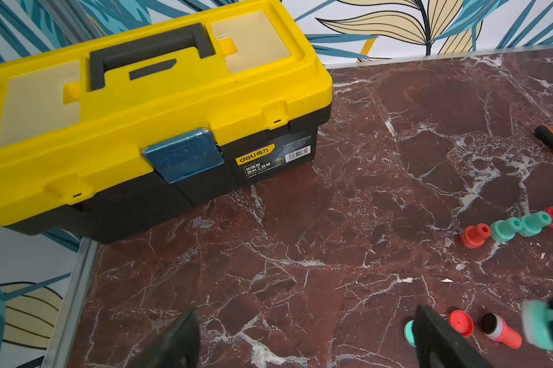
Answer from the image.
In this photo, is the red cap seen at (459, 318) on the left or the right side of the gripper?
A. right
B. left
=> A
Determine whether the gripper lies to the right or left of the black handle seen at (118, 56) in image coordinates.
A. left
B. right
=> B
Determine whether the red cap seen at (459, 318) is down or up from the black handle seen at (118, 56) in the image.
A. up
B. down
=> B
